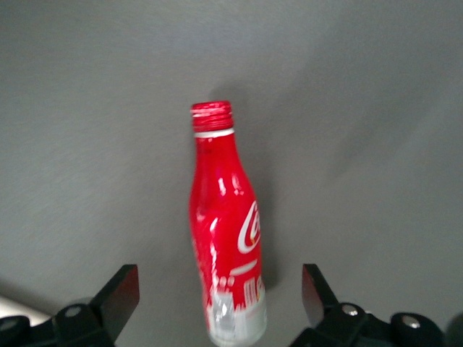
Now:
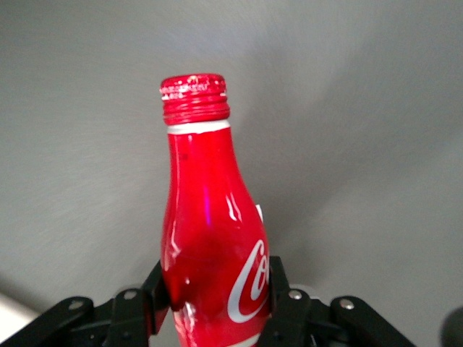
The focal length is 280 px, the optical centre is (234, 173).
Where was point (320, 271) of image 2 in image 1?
[282, 248]
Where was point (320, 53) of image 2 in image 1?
[269, 46]
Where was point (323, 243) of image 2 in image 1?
[283, 223]
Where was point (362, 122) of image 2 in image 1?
[312, 109]
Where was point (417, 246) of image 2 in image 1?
[368, 219]
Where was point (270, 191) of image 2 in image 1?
hidden
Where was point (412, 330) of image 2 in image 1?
[368, 293]
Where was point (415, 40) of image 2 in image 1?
[354, 31]
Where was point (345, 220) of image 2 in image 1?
[302, 200]
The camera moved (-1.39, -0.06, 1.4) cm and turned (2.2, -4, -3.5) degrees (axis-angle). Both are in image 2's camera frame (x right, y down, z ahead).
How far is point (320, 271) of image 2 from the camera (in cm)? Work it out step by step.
Match in image 1: (282, 248)
Lens distortion: small
Corrected for the turn = (282, 248) rotated by (-2.2, 4, 3.5) degrees = (298, 264)
Shift in x = 298 − 320 = -22 px
Pixels from centre = 298 − 234 = 64 px
Depth = (focal length × move right − pixels from centre × move ahead) / shift = (280 × (-1.39) − 64 × 1.4) / (-22) = (-389.2 − 89.6) / (-22) = -478.8 / (-22) = 21.8 cm
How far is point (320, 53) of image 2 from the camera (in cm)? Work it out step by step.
Match in image 1: (269, 46)
Lens distortion: small
Corrected for the turn = (269, 46) rotated by (-2.2, 4, 3.5) degrees = (296, 60)
Shift in x = 296 − 320 = -24 px
Pixels from centre = 296 − 234 = 62 px
Depth = (focal length × move right − pixels from centre × move ahead) / shift = (280 × (-1.39) − 62 × 1.4) / (-24) = (-389.2 − 86.8) / (-24) = -476 / (-24) = 19.8 cm
